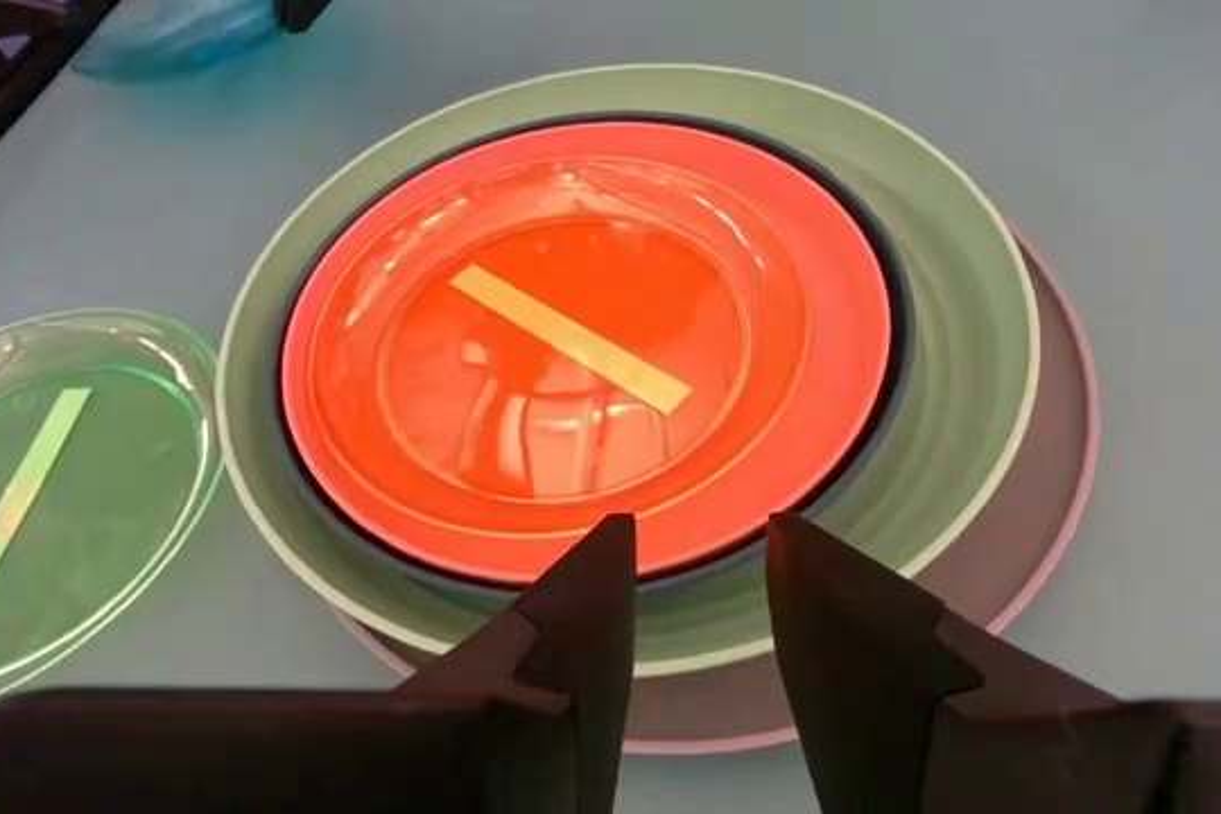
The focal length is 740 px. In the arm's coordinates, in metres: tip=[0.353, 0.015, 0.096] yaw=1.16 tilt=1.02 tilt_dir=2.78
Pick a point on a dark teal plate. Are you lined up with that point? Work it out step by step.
Dark teal plate: at (901, 340)
Spot straight below the gripper: (699, 722)
Error right in the image ≈ 0.064 m
Error up in the image ≈ 0.096 m
Image right, in the arm's axes = (cos(yaw), sin(yaw)) = (cos(1.16), sin(1.16)) = (0.399, 0.917)
Image up, in the arm's axes = (-sin(yaw), cos(yaw)) = (-0.917, 0.399)
Move = error right × image right + error up × image up = 0.064 × (0.399, 0.917) + 0.096 × (-0.917, 0.399) = (-0.062, 0.097) m
Target = tip + move = (0.353, 0.015) + (-0.062, 0.097) = (0.291, 0.112) m
Length of the move = √((-0.062)² + 0.097²) = 0.115 m
Lined up (within 0.02 m)? 0.115 ≥ 0.02, so no
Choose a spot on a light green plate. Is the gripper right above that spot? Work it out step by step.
Light green plate: at (964, 295)
Spot straight below the gripper: (699, 722)
Error right in the image ≈ 0.094 m
Error up in the image ≈ 0.127 m
Image right, in the arm's axes = (cos(yaw), sin(yaw)) = (cos(1.16), sin(1.16)) = (0.399, 0.917)
Image up, in the arm's axes = (-sin(yaw), cos(yaw)) = (-0.917, 0.399)
Move = error right × image right + error up × image up = 0.094 × (0.399, 0.917) + 0.127 × (-0.917, 0.399) = (-0.079, 0.137) m
Target = tip + move = (0.353, 0.015) + (-0.079, 0.137) = (0.274, 0.152) m
Length of the move = √((-0.079)² + 0.137²) = 0.158 m
Lined up (within 0.02 m)? 0.158 ≥ 0.02, so no
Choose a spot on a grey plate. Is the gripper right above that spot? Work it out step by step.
Grey plate: at (1059, 430)
Spot straight below the gripper: (699, 722)
Error right in the image ≈ 0.115 m
Error up in the image ≈ 0.083 m
Image right, in the arm's axes = (cos(yaw), sin(yaw)) = (cos(1.16), sin(1.16)) = (0.399, 0.917)
Image up, in the arm's axes = (-sin(yaw), cos(yaw)) = (-0.917, 0.399)
Move = error right × image right + error up × image up = 0.115 × (0.399, 0.917) + 0.083 × (-0.917, 0.399) = (-0.030, 0.139) m
Target = tip + move = (0.353, 0.015) + (-0.030, 0.139) = (0.323, 0.154) m
Length of the move = √((-0.030)² + 0.139²) = 0.142 m
Lined up (within 0.02 m)? 0.142 ≥ 0.02, so no
